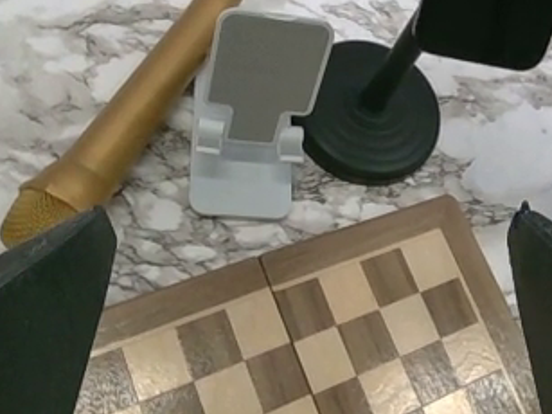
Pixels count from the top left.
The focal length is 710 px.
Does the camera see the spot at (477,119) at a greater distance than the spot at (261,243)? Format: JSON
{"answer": true}
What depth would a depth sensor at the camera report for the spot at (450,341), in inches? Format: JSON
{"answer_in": 17.1}
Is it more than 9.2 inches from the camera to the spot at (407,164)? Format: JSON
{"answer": true}
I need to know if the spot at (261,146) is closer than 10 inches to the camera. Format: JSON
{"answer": false}
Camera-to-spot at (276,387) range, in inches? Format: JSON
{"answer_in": 15.9}
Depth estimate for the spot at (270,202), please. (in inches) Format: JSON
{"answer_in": 18.2}
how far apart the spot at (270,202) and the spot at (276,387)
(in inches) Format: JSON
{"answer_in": 4.7}
